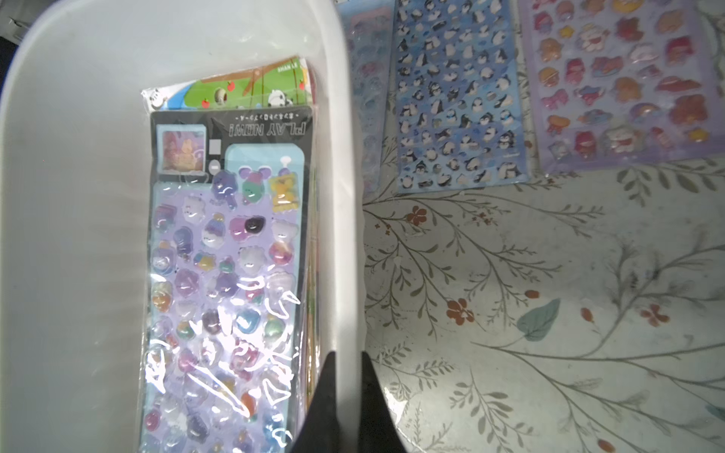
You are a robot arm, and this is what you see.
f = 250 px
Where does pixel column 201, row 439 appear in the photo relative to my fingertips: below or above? below
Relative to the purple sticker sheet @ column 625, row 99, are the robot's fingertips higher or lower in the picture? lower
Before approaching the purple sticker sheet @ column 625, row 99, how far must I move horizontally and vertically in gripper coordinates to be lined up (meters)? right 0.188 metres; up 0.080 metres
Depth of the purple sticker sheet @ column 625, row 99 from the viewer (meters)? 0.175 metres
